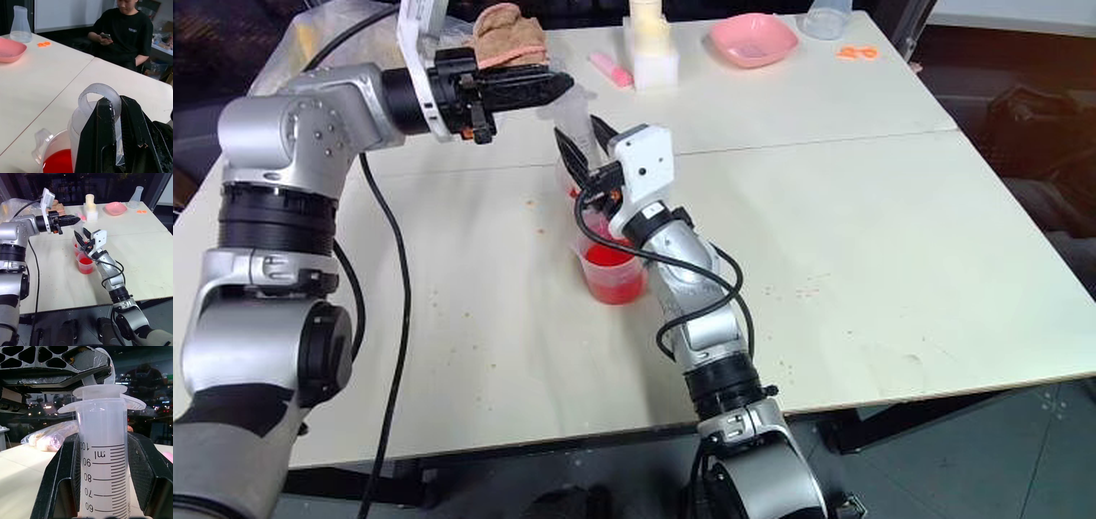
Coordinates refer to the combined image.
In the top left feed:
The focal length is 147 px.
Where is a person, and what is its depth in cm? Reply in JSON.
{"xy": [125, 32], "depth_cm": 116.0}
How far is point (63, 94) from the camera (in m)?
0.436
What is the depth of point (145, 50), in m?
1.169
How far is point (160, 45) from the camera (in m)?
1.469
